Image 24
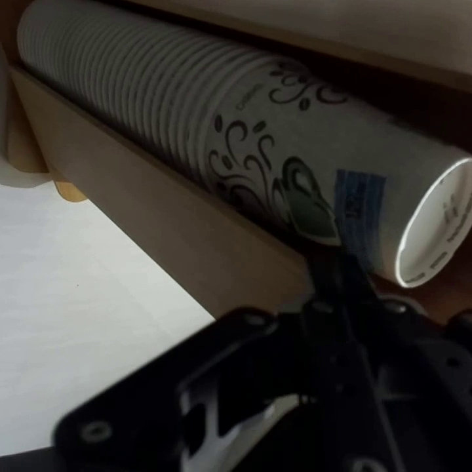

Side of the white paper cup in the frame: right.
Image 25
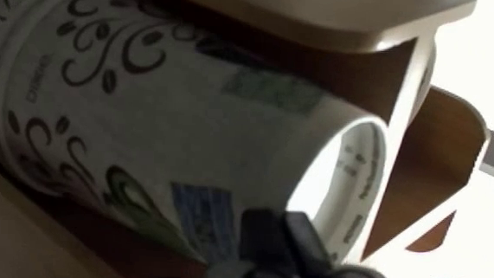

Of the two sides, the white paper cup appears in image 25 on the left.
